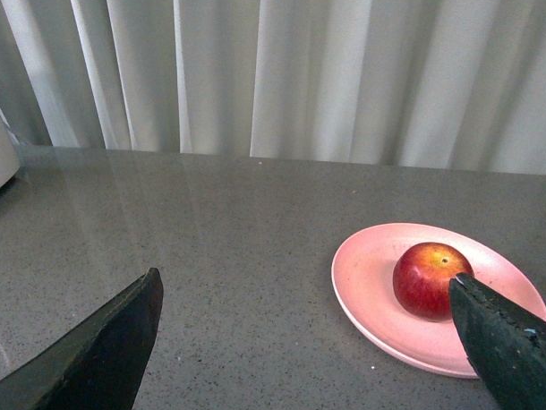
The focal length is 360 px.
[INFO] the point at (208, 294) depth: 16.5 in
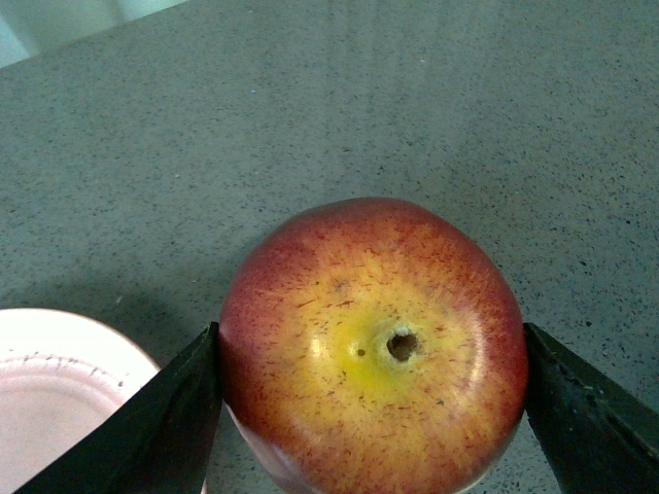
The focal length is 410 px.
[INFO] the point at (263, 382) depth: 3.2 in
